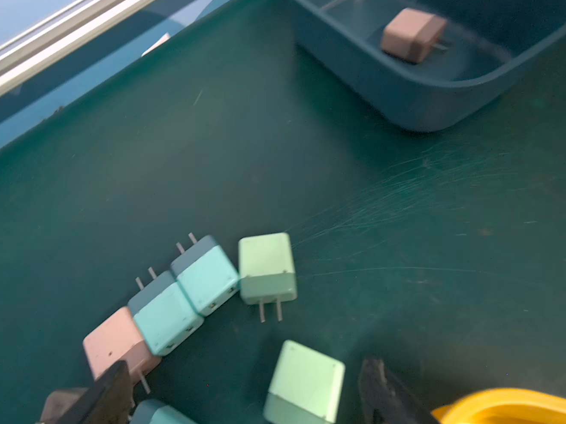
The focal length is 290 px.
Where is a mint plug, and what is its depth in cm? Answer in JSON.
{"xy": [306, 383], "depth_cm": 17.4}
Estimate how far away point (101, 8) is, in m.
0.326
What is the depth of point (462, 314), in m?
0.196
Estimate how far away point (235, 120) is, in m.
0.306
